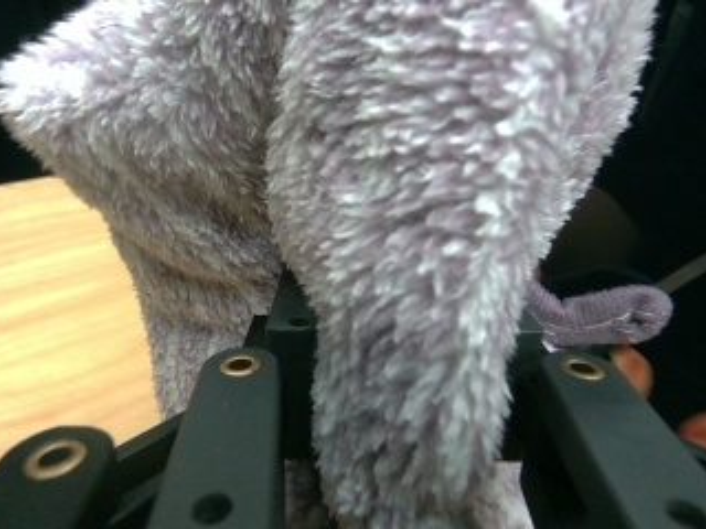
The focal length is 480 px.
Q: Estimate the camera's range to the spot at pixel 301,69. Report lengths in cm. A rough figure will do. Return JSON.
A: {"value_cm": 7}
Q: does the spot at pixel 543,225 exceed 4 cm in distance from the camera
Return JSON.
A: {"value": true}
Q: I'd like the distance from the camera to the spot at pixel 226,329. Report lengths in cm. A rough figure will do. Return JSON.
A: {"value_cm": 11}
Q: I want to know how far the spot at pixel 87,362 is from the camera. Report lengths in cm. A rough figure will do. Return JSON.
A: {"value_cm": 23}
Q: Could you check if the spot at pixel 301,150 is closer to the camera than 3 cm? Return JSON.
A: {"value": false}
